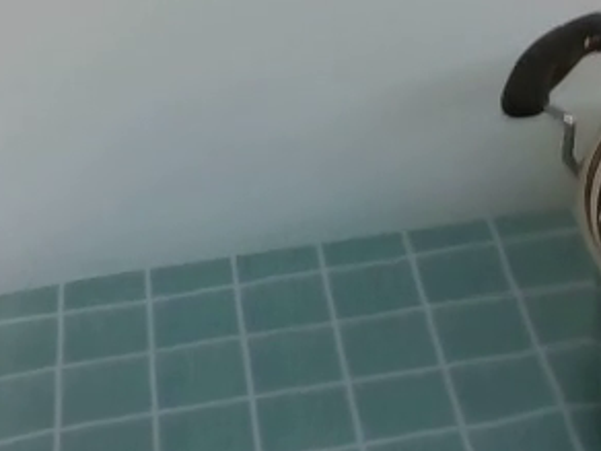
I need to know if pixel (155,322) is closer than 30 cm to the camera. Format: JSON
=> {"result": false}
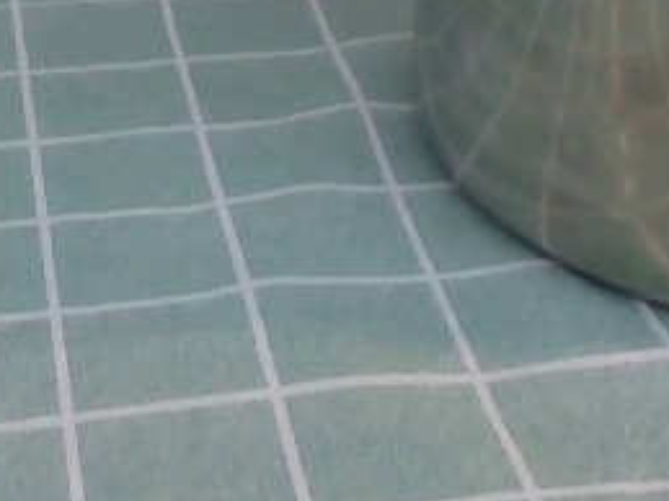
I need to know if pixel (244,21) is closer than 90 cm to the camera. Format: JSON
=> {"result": true}
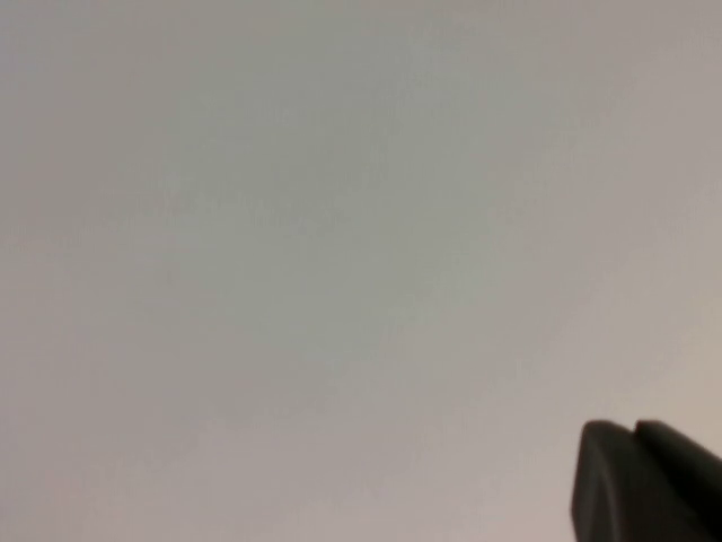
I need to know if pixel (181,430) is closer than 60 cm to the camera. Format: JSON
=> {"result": true}
